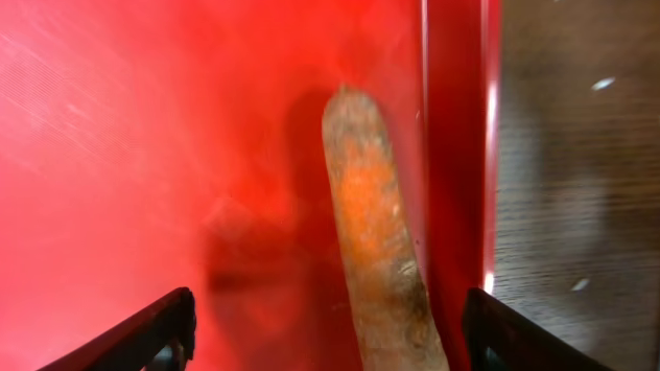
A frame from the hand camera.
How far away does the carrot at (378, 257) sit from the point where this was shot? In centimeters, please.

The camera sees the carrot at (378, 257) at a depth of 9.3 cm.

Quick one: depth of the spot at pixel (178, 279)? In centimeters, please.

From the lens, the spot at pixel (178, 279) is about 10.5 cm away.

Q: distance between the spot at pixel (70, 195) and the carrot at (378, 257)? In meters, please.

The estimated distance from the carrot at (378, 257) to the spot at pixel (70, 195) is 0.088 m.

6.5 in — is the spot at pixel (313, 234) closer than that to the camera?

Yes.

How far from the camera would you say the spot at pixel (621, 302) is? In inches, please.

The range from the camera to the spot at pixel (621, 302) is 5.6 in.

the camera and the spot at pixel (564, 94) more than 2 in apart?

Yes.

